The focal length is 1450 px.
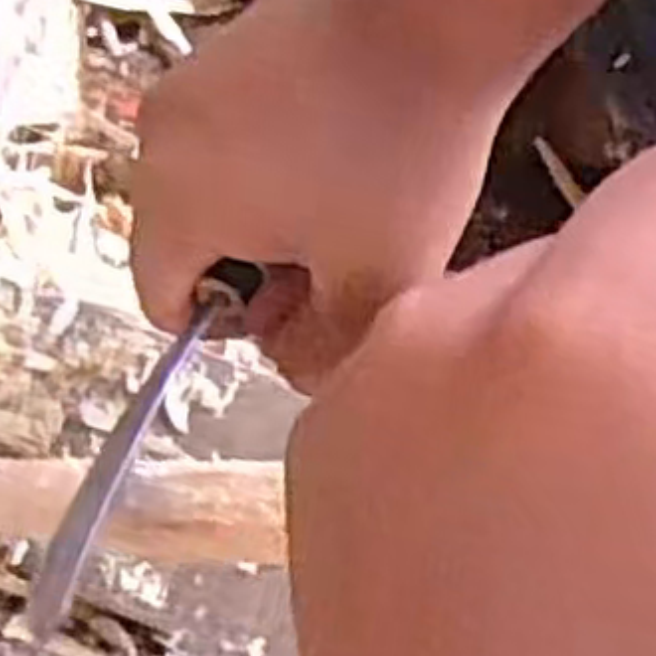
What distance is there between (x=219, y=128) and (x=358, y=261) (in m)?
0.047

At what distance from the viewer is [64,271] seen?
0.545m

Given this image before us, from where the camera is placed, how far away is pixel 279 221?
0.353 meters

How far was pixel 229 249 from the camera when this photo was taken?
0.360 metres

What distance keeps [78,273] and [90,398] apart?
123mm

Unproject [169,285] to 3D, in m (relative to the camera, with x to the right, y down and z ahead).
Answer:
(-0.041, -0.011, 0.371)

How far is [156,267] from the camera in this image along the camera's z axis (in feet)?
1.203

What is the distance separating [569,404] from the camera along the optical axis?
0.636 feet

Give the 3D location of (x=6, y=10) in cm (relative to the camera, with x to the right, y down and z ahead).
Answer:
(-13.7, -13.5, 60.4)

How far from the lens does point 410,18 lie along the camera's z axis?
1.086 feet

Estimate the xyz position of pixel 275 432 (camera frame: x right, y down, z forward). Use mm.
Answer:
(-16, 31, 442)

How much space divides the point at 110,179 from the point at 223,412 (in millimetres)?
165

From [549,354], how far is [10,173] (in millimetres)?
411

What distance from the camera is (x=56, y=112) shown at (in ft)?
1.922

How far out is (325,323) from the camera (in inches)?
14.50

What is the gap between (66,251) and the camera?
1.812 feet
